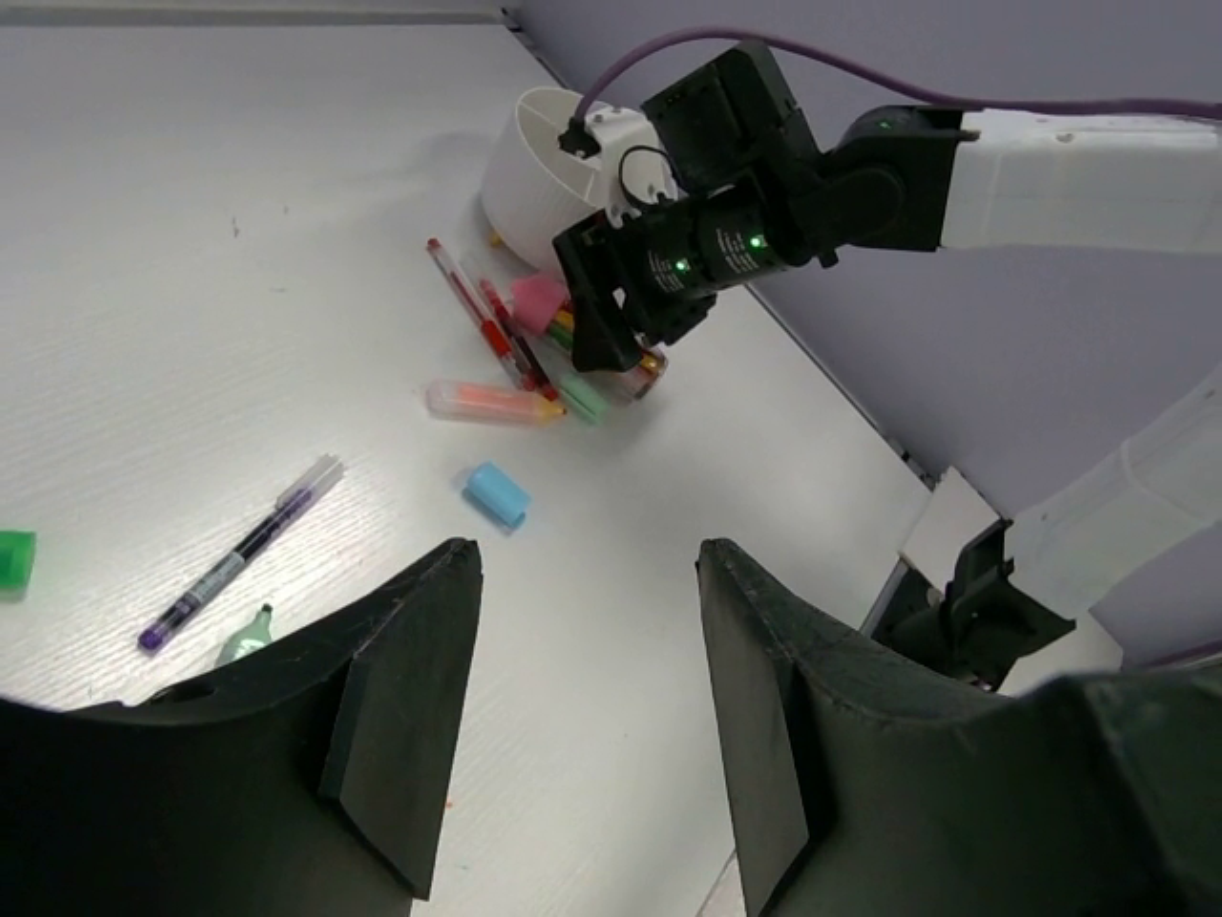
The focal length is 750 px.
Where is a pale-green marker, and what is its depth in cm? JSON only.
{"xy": [252, 631], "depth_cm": 35.9}
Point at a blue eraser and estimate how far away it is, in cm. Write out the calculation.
Position in the image: (489, 488)
Edge pixels: (472, 472), (524, 518)
Size in pixels = √((524 - 472)² + (518 - 472)²) = 69 px
Real size ≈ 4.3 cm
Distance from the camera = focal length · real size / size in pixels = 750 · 4.3 / 69 = 46.7 cm
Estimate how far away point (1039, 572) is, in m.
0.482
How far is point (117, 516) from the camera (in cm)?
36.2
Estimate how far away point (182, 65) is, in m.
0.542
